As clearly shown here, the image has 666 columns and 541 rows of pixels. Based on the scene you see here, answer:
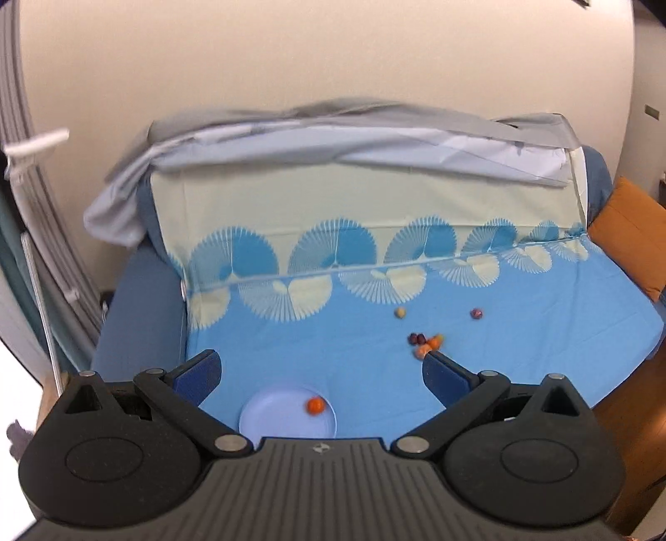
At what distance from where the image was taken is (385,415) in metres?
0.625

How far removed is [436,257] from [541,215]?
54.1 cm

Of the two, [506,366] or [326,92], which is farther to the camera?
[326,92]

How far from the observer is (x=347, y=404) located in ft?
2.150

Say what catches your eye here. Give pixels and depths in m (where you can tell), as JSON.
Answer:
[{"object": "orange cushion", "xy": [628, 237]}, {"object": "plate", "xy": [274, 418], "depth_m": 0.617}]

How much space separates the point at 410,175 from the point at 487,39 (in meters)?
0.653

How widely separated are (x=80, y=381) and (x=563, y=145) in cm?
148.1

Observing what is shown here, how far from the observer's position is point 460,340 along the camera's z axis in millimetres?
774

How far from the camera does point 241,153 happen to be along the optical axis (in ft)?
2.370

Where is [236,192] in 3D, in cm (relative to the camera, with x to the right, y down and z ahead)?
(-23.8, -22.9, 78.8)

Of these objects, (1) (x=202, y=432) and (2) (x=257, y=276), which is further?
(2) (x=257, y=276)

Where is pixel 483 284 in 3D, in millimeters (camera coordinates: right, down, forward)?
(526, 21, 932)

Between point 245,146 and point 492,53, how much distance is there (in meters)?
0.950

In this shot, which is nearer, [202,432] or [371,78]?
[202,432]

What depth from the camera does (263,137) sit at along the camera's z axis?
2.421 ft

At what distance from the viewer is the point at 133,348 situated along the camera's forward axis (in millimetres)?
568

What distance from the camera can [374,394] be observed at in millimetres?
671

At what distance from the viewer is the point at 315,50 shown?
2.403ft
